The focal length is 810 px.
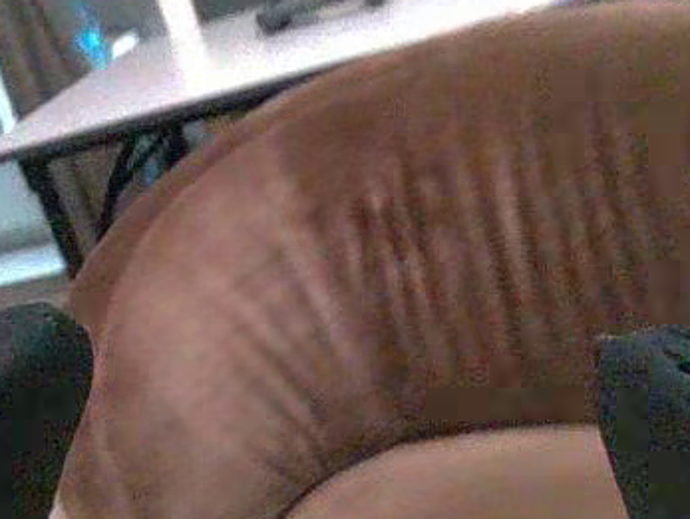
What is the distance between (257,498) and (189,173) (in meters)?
0.32

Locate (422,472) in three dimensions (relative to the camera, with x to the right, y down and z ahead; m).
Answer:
(0.073, 0.203, 0.778)

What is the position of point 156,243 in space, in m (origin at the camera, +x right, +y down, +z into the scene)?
(-0.177, -0.015, 0.751)

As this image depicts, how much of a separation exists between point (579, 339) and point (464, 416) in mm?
140

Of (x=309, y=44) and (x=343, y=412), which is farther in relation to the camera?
(x=309, y=44)

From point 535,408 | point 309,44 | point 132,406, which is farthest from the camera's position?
point 309,44

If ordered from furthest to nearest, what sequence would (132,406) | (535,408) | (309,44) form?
(309,44), (535,408), (132,406)

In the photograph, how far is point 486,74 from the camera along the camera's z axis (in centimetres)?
77.9

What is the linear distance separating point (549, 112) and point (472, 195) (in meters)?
0.10

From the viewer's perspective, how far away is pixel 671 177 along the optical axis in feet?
2.30

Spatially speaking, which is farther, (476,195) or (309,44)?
(309,44)

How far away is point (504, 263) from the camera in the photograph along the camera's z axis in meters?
0.76

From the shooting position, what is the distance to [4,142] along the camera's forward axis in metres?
1.07

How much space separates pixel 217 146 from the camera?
0.83 m

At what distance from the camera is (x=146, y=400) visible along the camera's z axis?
0.69 meters

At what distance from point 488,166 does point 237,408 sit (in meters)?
0.32

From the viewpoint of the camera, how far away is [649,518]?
9.2 centimetres

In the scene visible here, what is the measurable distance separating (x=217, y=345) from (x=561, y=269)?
1.040ft

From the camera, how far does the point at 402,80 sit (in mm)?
806

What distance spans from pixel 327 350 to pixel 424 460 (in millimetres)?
143

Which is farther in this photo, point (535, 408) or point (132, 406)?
point (535, 408)

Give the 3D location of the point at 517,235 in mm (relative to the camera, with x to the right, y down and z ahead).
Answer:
(155, -21, 755)

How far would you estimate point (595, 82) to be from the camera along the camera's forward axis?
737 millimetres
